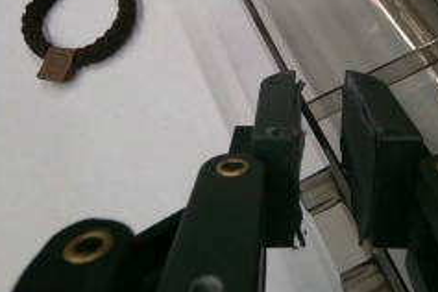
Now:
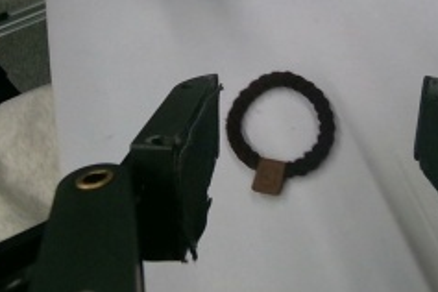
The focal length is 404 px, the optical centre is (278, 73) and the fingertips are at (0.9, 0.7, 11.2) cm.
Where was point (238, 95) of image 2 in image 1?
out of view
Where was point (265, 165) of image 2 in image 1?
[53, 53]
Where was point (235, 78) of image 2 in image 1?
out of view
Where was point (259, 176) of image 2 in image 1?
[47, 64]
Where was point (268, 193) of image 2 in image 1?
[54, 80]
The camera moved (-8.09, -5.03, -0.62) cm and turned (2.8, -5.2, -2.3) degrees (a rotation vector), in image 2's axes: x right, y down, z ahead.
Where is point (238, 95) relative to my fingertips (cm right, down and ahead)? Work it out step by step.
In image 1: out of view, so can't triangulate
Depth by eye ≈ 22.9 cm
Right of the camera = (x - centre x) × depth / focal length = (238 - 278) × 22.9 / 404 = -2.3 cm
Down from the camera = (y - centre y) × depth / focal length = (95 - 73) × 22.9 / 404 = 1.2 cm
Offset = (right, down, depth) - fingertips = (-2.3, 1.2, 22.9) - (0.9, 0.7, 11.2) = (-3.2, 0.5, 11.7) cm
Is that point where the fingertips would close? no
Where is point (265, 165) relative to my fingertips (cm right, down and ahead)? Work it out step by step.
In image 1: (53, 53)
Lens distortion: small
Without the rotation = (53, 53) rotated by (-2.8, 5.2, 2.3) degrees = (100, 65)
Disparity in x = 100 - 265 = -165 px
Pixels from centre = 100 - 278 = -178 px
Depth = (focal length × move right - pixels from centre × move ahead) / disparity = (404 × (-8.09) - (-178) × (-0.62)) / (-165) = (-3268.36 - 110.36) / (-165) = -3378.72 / (-165) = 20.5 cm
Right of the camera = (x - centre x) × depth / focal length = (265 - 278) × 20.5 / 404 = -0.7 cm
Down from the camera = (y - centre y) × depth / focal length = (165 - 73) × 20.5 / 404 = 4.7 cm
Offset = (right, down, depth) - fingertips = (-0.7, 4.7, 20.5) - (0.9, 0.7, 11.2) = (-1.6, 4.0, 9.3) cm
Is that point where the fingertips would close? no
